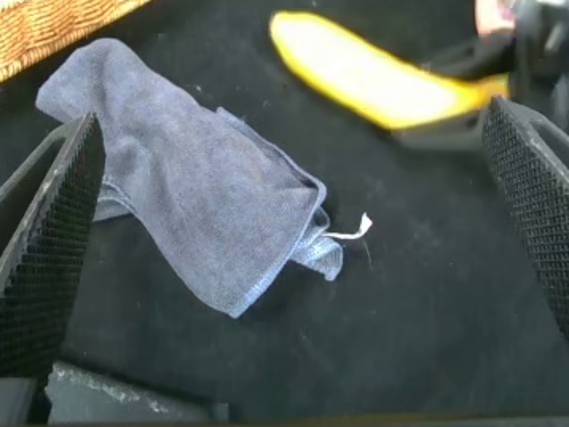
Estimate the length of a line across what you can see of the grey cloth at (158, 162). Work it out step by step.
Real size ≈ 15.9 cm
Opposite edges: (50, 78), (286, 260)
Size in pixels = √((286 − 50)² + (260 − 78)²) = 298 px
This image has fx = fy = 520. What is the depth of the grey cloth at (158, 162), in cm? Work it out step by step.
Distance = focal length × real size / size in pixels = 520 × 15.9 / 298 = 27.7 cm
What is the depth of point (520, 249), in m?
0.343
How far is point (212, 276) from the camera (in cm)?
26.0
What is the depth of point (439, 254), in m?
0.329
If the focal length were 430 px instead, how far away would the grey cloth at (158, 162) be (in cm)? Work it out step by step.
Distance = focal length × real size / size in pixels = 430 × 15.9 / 298 = 22.9 cm
